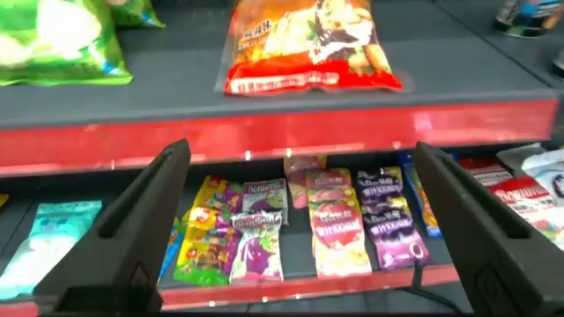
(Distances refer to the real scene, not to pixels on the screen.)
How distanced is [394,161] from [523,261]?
2.369ft

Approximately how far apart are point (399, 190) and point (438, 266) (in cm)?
18.1

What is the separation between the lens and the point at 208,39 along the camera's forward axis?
0.384 meters

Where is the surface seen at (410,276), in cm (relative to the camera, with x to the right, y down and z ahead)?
(26.7, 22.7, 60.4)

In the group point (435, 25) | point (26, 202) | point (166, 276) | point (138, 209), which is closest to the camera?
point (138, 209)

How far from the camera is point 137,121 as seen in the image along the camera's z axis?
0.270 m

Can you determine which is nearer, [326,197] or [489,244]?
[489,244]

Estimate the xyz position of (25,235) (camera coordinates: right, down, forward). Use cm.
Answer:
(-52.9, 14.4, 60.8)

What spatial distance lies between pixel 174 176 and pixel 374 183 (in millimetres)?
669

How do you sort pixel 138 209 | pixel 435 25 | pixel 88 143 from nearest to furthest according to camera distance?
1. pixel 138 209
2. pixel 88 143
3. pixel 435 25

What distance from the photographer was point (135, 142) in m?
0.274

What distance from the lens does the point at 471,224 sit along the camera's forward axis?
8.9 centimetres

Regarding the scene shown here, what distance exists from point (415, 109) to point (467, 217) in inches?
8.66

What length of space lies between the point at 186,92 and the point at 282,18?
12.1 centimetres

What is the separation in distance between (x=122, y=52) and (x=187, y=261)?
390 millimetres

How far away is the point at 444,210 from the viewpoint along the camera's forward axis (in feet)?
0.346

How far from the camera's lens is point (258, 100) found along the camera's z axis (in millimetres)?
283

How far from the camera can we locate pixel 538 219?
646 millimetres

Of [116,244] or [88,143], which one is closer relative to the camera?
[116,244]

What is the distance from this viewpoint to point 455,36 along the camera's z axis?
15.56 inches

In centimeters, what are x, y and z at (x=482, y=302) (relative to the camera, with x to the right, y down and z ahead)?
(5.9, 4.0, 8.5)

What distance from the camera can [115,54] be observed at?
0.320 meters

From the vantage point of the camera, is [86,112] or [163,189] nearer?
[163,189]
